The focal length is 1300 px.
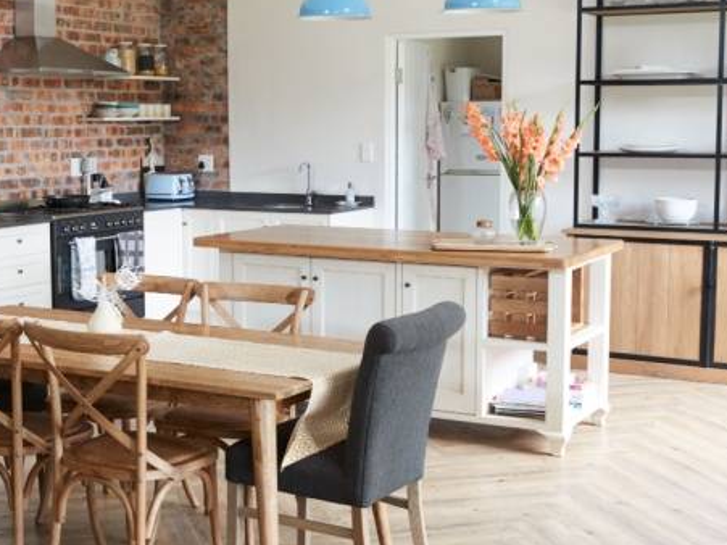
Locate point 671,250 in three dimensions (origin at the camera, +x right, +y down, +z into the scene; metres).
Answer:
(1.65, -0.12, 6.98)

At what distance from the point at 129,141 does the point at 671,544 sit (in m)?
5.52

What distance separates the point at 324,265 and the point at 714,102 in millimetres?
2774

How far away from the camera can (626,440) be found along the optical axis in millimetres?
5759

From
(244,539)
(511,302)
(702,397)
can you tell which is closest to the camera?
(244,539)

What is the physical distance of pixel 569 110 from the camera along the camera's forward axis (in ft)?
25.1

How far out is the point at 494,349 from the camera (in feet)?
18.5

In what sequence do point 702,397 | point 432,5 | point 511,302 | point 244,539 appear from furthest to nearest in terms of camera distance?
point 432,5
point 702,397
point 511,302
point 244,539

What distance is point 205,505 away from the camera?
4650 mm

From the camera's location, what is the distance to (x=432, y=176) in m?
9.06

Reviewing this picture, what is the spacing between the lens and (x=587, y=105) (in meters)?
7.59

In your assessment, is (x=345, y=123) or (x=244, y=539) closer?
(x=244, y=539)

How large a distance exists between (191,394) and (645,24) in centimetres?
464

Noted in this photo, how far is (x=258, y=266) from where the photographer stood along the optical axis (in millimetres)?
5952

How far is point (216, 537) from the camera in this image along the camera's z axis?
13.5 feet

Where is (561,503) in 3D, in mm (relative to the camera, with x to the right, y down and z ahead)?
(745, 869, 4883)

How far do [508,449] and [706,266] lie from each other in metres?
1.91

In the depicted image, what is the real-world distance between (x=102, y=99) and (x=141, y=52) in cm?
43

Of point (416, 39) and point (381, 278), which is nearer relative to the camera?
point (381, 278)

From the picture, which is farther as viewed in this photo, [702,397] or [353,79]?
[353,79]

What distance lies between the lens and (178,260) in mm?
8644

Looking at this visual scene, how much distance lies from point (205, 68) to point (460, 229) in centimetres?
215

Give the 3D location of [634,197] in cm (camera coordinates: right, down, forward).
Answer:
(158, -44, 760)
